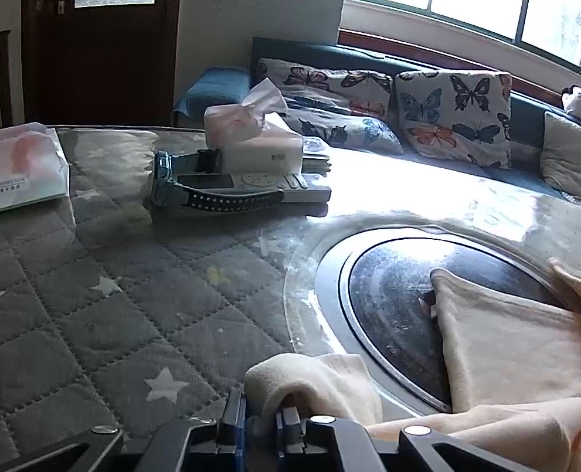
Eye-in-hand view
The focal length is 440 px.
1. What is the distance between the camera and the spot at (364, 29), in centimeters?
About 244.1 cm.
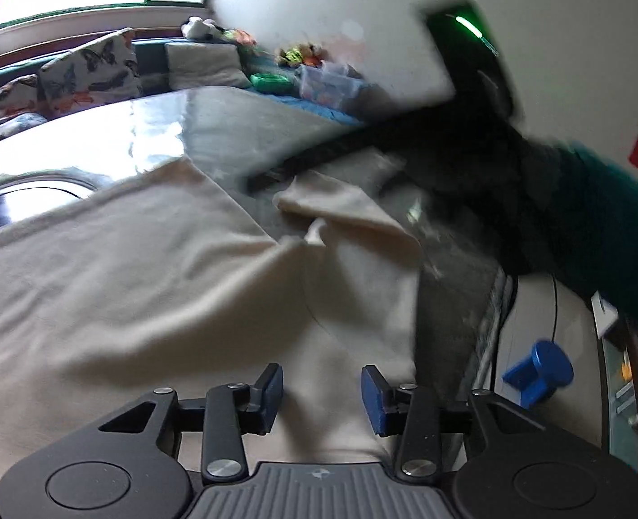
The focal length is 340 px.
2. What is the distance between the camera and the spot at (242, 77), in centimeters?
About 209.4 cm.
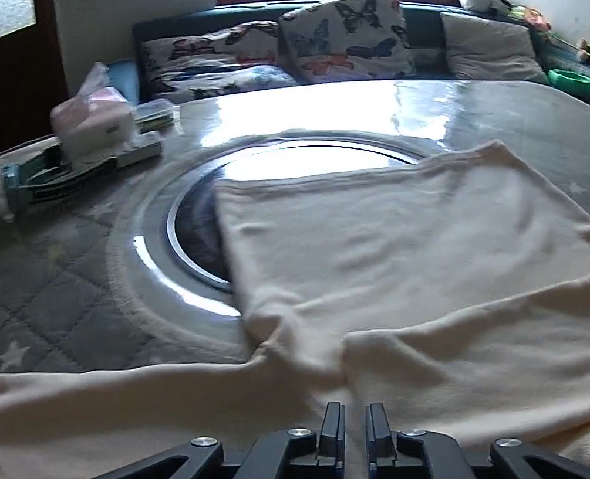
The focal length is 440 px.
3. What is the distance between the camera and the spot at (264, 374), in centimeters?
About 18.5 cm.
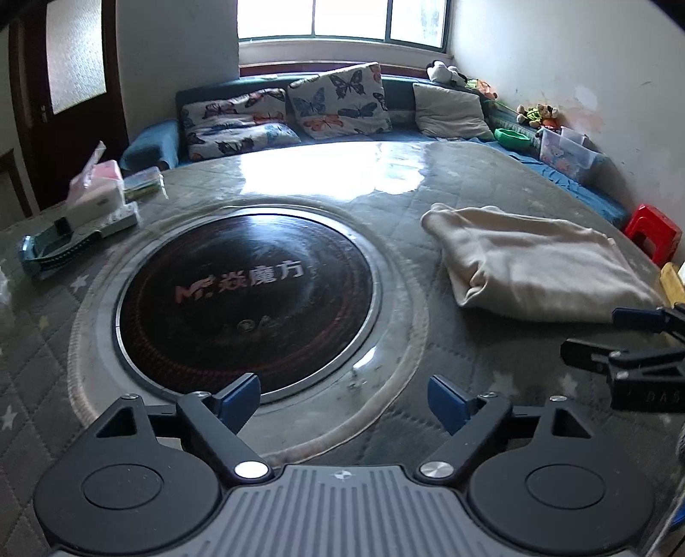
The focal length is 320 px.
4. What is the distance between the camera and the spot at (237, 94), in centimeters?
About 150.8 cm.
